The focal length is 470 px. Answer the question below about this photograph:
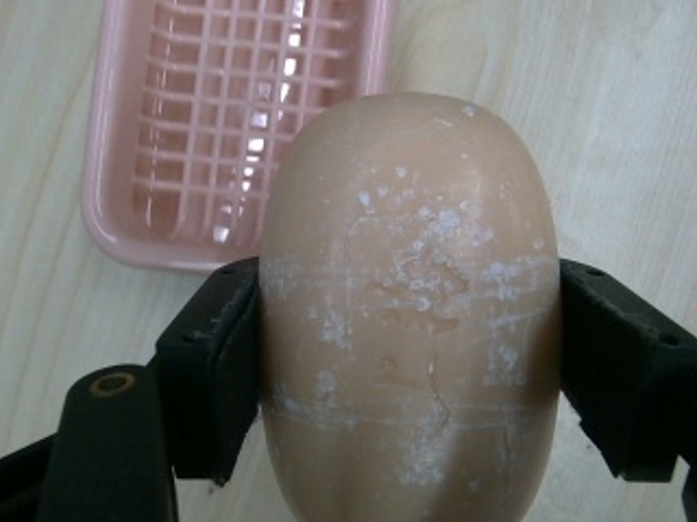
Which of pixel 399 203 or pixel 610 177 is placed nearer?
pixel 399 203

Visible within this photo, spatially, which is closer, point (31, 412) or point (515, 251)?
point (515, 251)

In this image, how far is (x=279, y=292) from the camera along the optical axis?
0.262 feet

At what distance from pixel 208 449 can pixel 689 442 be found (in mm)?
70

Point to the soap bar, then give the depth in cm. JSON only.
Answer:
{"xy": [410, 303], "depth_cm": 7.4}

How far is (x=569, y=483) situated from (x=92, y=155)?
19.0 cm

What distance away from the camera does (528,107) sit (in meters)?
0.165

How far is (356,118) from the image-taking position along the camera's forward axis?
82 mm

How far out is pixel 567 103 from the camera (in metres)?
0.164

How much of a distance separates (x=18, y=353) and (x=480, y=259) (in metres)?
0.176

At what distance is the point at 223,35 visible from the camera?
162 millimetres

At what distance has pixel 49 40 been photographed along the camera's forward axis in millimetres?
175

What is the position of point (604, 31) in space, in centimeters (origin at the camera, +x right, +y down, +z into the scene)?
(9.1, -8.2, 16.4)

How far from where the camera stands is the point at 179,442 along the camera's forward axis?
7.0 centimetres

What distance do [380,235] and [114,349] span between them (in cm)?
13.7

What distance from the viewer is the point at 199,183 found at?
0.158m

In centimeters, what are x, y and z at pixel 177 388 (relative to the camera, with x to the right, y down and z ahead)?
(-2.4, 1.8, 6.8)
